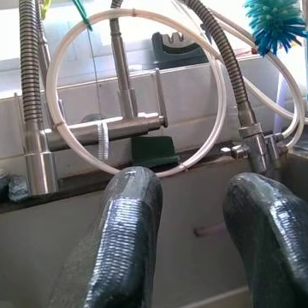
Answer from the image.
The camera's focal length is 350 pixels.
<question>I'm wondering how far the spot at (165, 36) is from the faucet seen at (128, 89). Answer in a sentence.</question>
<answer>The distance separating the faucet seen at (128, 89) and the spot at (165, 36) is roughly 153 mm.</answer>
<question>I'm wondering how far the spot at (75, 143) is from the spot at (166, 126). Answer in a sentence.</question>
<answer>The distance separating the spot at (166, 126) and the spot at (75, 143) is roughly 129 mm.</answer>
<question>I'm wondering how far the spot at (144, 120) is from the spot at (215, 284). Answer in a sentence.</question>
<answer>The distance separating the spot at (215, 284) and the spot at (144, 120) is roughly 280 mm.</answer>
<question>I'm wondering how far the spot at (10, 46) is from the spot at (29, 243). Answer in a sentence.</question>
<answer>The distance separating the spot at (29, 243) and the spot at (10, 46) is roughly 312 mm.</answer>
